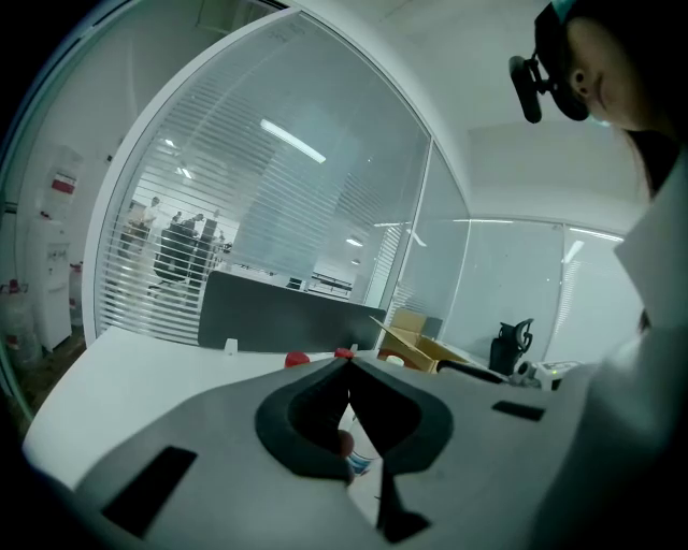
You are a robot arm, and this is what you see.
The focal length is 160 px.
The depth of the surface at x=235, y=236 is 17.8 inches.
Measured from the camera, the surface at x=216, y=157 is 13.8 inches away.
Between the surface at x=328, y=335 and the surface at x=471, y=270, the object deeper in the scene is the surface at x=471, y=270.
The image puts the surface at x=441, y=205 at a depth of 46.7 inches.
Between the surface at x=478, y=237 and the surface at x=238, y=331, the one more in the foreground is the surface at x=238, y=331.
